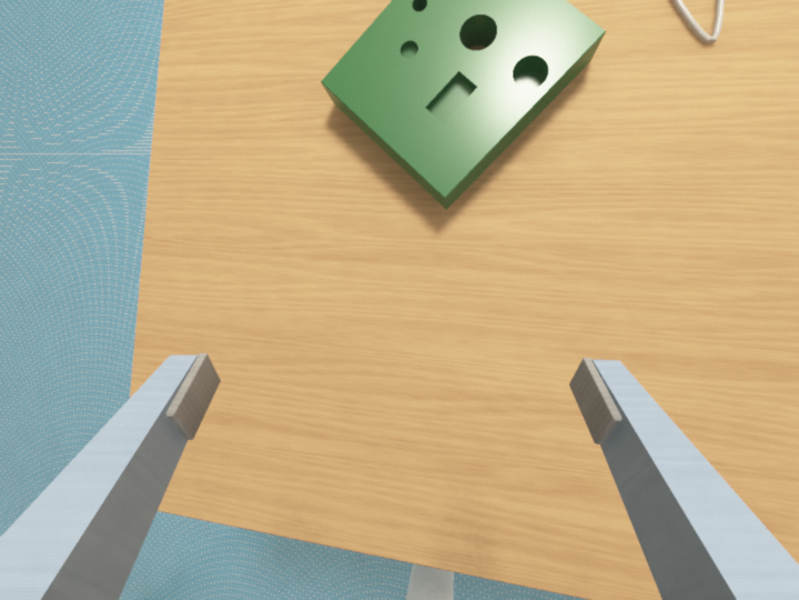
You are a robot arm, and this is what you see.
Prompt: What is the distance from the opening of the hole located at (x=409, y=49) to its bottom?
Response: around 5 mm

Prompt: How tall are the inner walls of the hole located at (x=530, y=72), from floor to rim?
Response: around 12 mm

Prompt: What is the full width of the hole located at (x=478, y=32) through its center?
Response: around 24 mm

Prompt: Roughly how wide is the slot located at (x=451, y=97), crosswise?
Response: around 17 mm

